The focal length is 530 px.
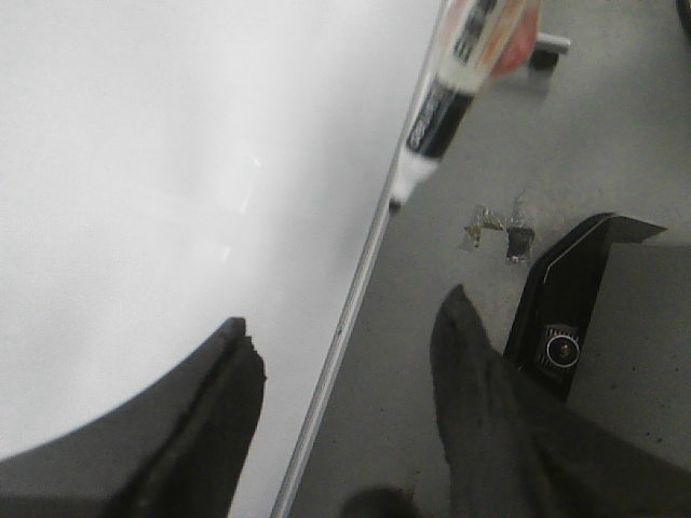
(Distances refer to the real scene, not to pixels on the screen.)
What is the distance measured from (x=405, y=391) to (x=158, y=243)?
83.9 cm

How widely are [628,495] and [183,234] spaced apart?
28.7 cm

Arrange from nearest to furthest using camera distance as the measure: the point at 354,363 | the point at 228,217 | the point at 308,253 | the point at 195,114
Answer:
1. the point at 195,114
2. the point at 228,217
3. the point at 308,253
4. the point at 354,363

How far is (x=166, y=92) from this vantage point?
0.296 meters

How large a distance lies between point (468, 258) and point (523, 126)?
0.300m

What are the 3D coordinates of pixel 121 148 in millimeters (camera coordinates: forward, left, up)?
(283, 120, 46)

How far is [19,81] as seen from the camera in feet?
0.811

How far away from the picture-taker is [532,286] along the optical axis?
99.3cm

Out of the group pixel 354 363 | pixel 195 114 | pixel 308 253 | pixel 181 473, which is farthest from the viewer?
pixel 354 363

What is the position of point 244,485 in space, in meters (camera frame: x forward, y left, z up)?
(0.380, 0.072, -0.178)

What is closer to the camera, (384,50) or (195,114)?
(195,114)

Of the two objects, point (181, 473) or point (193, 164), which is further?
point (193, 164)

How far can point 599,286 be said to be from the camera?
2.798ft

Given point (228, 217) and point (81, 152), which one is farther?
point (228, 217)

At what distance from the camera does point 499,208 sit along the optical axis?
1.089 metres

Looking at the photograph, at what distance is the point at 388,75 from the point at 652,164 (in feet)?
2.853

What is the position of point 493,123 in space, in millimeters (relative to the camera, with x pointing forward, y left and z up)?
(1120, -311, 235)

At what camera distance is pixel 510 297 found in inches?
41.53

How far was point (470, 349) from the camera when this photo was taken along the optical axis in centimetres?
10.1

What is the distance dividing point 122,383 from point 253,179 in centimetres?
14.3

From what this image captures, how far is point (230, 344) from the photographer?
4.09 inches

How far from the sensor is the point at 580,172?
1.078 m

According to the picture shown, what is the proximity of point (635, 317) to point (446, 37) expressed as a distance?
680mm
